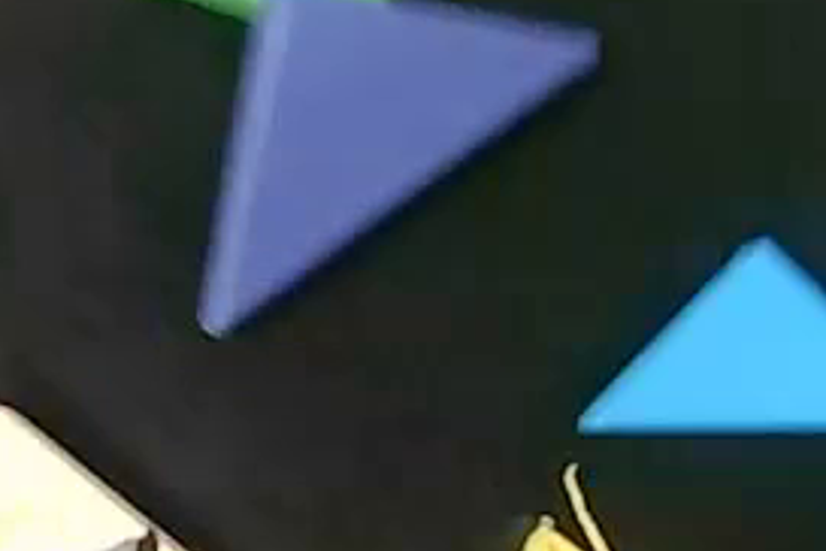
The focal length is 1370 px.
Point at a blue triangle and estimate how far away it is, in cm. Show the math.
Position in the image: (367, 95)
Opposite edges: (268, 2), (411, 197)
Size in pixels = √((411 - 268)² + (197 - 2)²) = 242 px
Real size ≈ 3.1 cm
Distance = focal length × real size / size in pixels = 1370 × 3.1 / 242 = 17.5 cm
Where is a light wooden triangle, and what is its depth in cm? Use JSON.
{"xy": [4, 513], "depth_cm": 17.8}
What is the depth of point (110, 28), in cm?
18.1
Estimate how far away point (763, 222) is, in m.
0.178
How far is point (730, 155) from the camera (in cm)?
17.9
